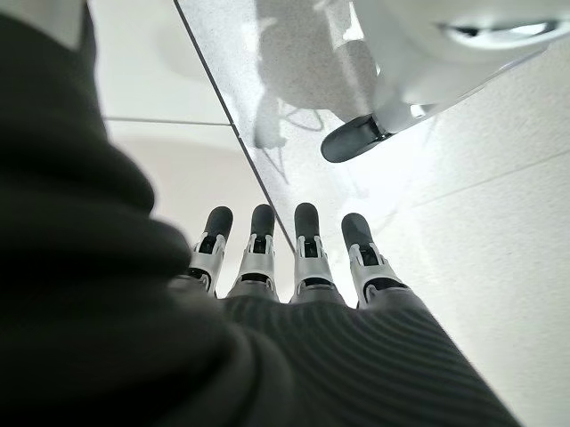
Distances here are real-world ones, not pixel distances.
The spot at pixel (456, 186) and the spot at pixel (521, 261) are 0.19 metres apart.
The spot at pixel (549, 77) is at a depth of 0.42 metres.
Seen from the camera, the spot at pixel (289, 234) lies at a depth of 0.58 metres.
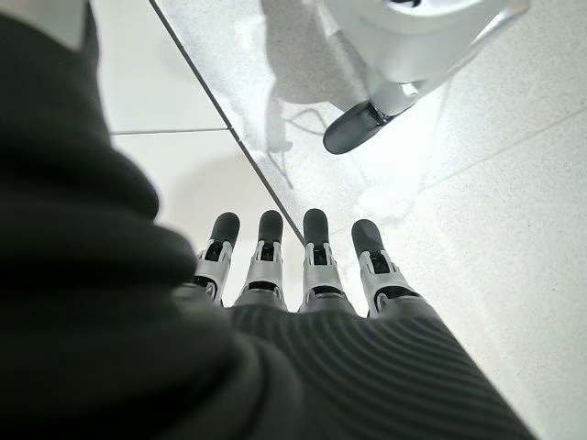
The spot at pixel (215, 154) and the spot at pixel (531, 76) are 0.52 metres apart.
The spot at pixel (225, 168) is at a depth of 0.40 metres.
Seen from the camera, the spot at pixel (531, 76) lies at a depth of 0.43 metres.
